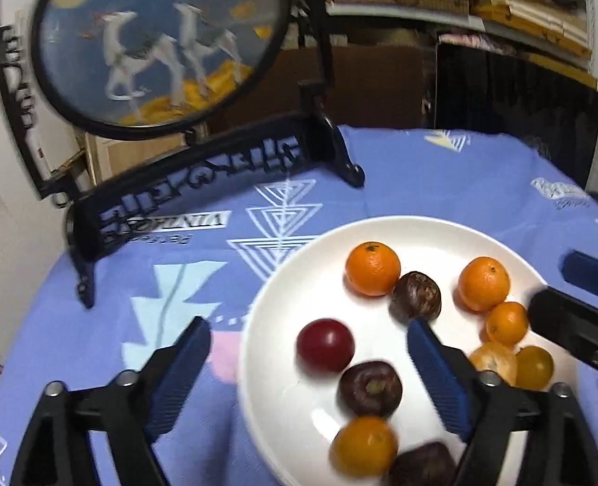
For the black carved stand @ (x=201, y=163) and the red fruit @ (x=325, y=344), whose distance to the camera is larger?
the black carved stand
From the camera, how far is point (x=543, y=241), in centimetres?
24.5 centimetres
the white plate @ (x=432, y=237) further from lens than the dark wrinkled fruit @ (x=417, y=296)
yes
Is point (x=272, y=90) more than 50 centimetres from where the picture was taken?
yes
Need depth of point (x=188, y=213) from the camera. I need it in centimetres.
36.2 centimetres
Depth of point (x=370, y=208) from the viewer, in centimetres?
33.1 centimetres
